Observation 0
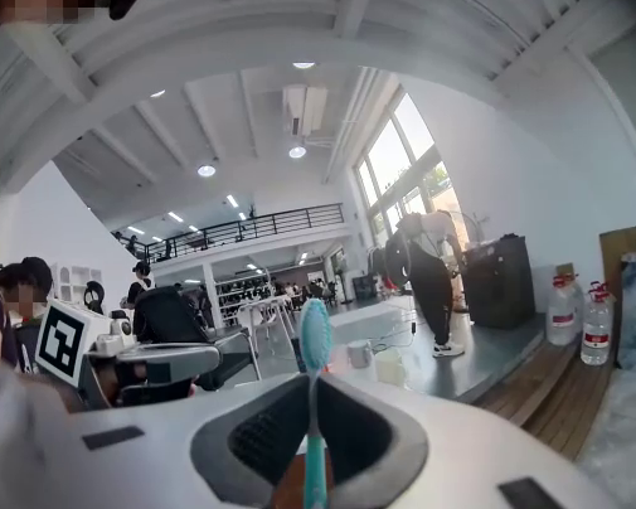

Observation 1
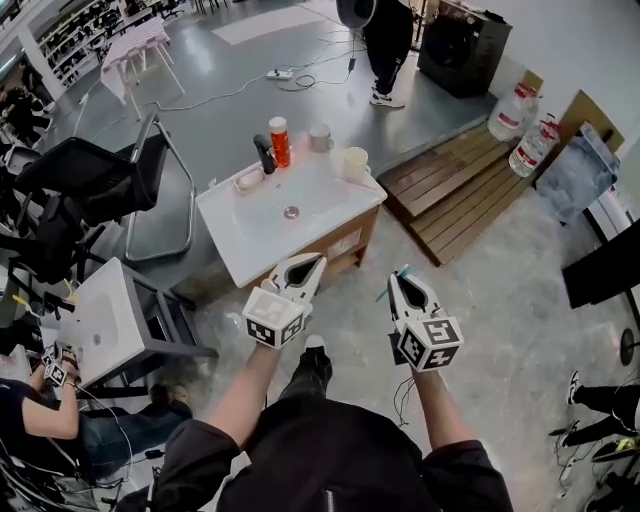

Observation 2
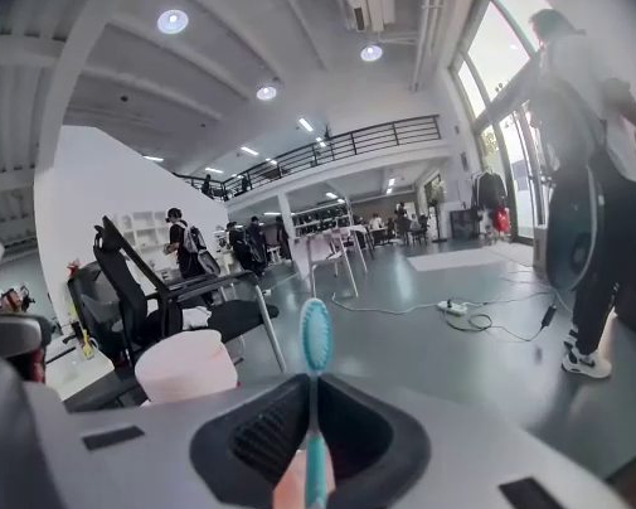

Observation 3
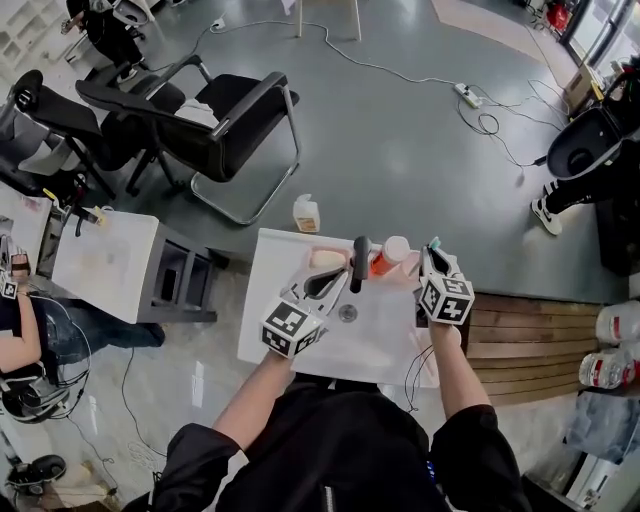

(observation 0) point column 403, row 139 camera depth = 372 centimeters.
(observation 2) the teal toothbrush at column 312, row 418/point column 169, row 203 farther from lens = Point column 169, row 203.
